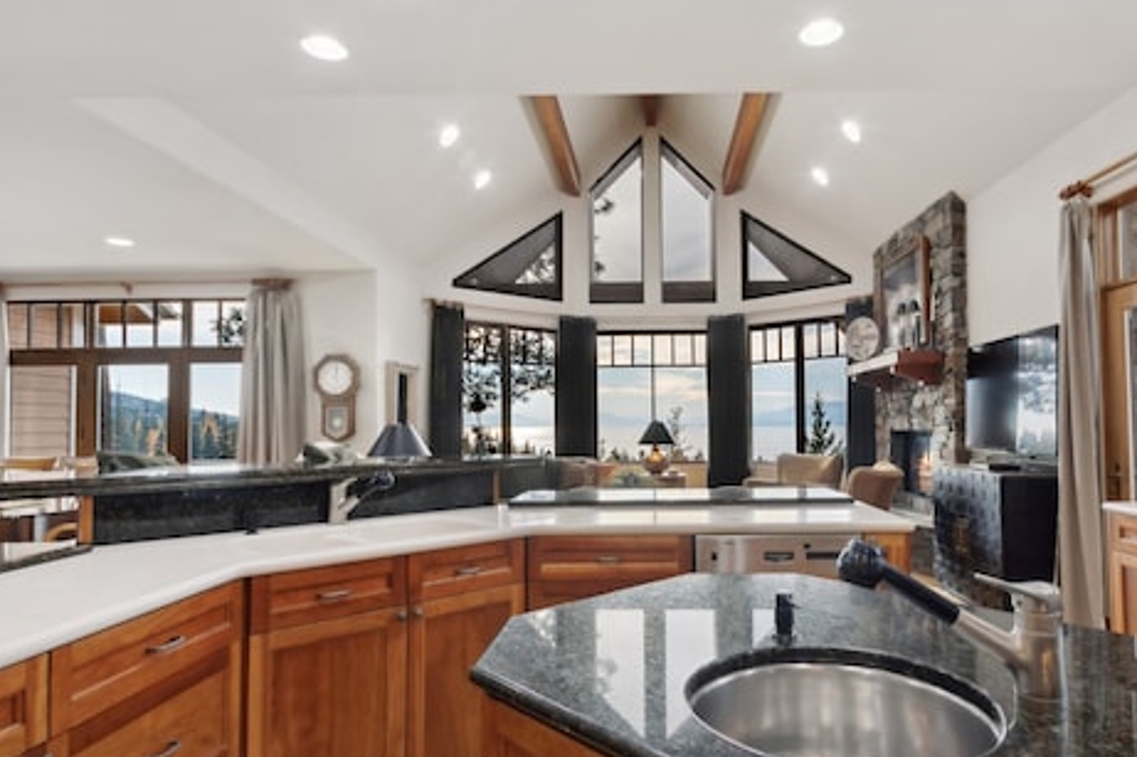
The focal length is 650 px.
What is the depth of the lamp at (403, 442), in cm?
278.5
